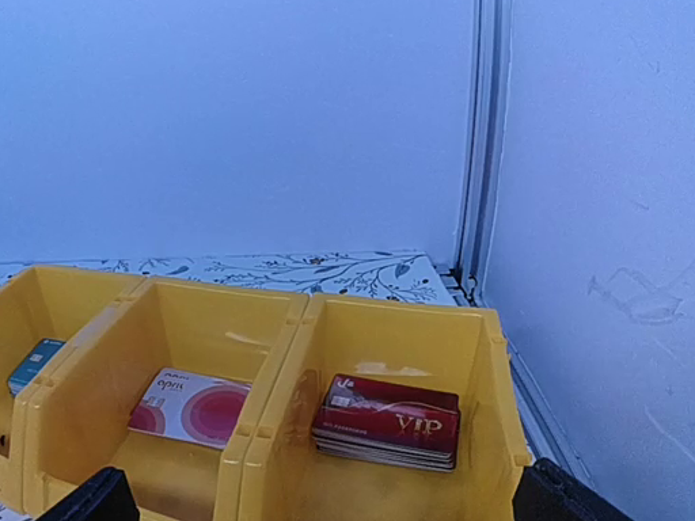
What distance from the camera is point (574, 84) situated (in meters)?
0.32

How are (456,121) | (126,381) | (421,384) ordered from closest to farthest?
(126,381)
(421,384)
(456,121)

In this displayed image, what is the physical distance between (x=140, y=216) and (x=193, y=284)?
23.1 centimetres

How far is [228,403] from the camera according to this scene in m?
0.28

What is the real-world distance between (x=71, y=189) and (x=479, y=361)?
1.512 ft

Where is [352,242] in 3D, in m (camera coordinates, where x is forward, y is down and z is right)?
(0.527, -0.021, 0.005)

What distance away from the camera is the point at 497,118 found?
447mm

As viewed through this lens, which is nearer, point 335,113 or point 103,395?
point 103,395

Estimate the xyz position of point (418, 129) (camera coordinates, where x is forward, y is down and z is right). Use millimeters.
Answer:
(476, -139, 77)

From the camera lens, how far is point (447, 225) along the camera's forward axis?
0.53 m

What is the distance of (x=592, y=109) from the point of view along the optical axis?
0.975 feet

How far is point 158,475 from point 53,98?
407 mm

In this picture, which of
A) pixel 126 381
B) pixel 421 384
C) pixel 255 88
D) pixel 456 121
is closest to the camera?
pixel 126 381

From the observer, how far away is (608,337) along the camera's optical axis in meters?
0.29

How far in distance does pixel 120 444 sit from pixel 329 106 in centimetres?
36.4

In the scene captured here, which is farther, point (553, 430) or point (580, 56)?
point (553, 430)

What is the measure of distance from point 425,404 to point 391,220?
27.6 centimetres

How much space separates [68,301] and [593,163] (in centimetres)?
41.6

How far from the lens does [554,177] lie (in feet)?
1.19

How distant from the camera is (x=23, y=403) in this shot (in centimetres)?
18.7

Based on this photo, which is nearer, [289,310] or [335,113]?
[289,310]

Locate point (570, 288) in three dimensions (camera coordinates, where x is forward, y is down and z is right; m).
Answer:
(0.347, 0.022, 0.182)

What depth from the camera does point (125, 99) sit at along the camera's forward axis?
424mm
